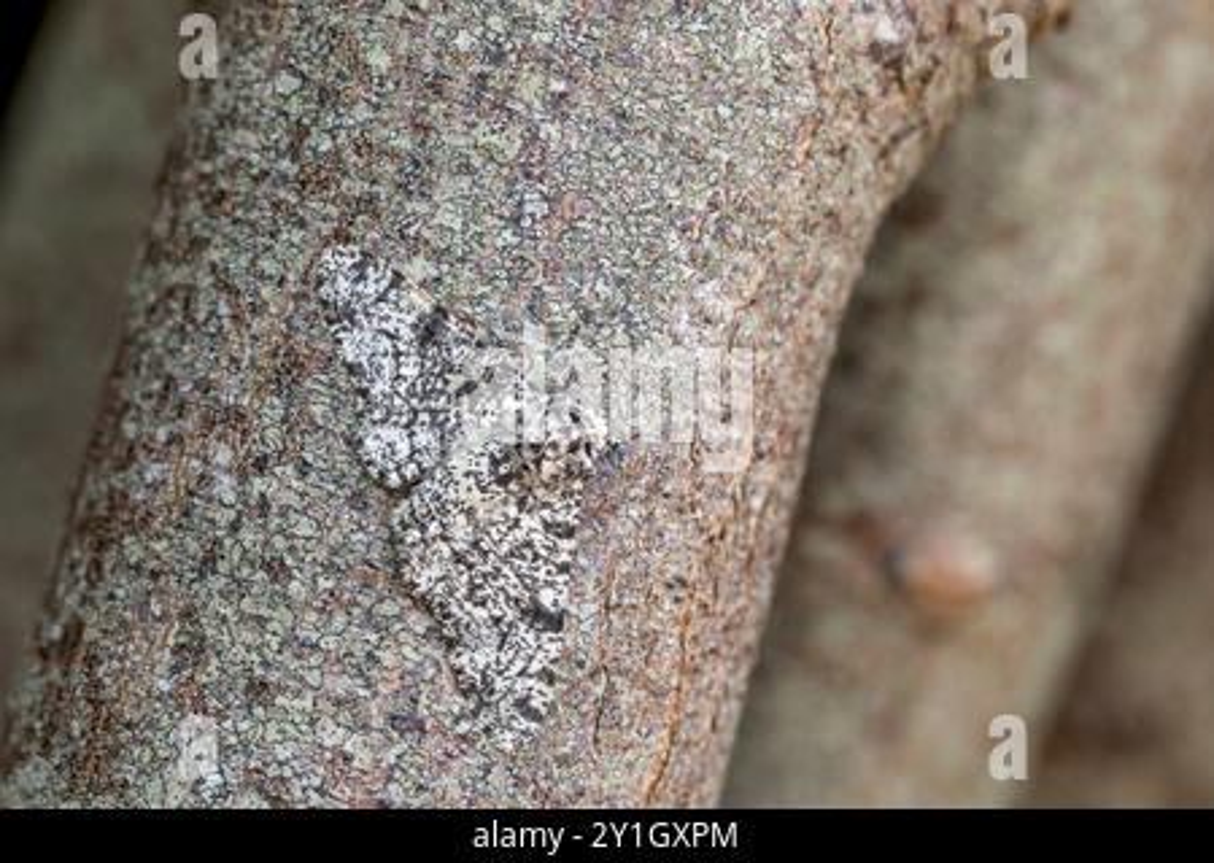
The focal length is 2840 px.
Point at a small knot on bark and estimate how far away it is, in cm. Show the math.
Pixel: (945, 570)
Edge pixels: (886, 564), (999, 575)
Span in pixels = √((999 - 886)² + (575 - 564)²) = 114 px
Physical span ≈ 1.3 cm
Distance from the camera = focal length × physical span / span in pixels = 2840 × 1.3 / 114 = 32.4 cm
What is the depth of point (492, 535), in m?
0.236
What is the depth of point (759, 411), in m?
0.247
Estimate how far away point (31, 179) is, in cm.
37.3
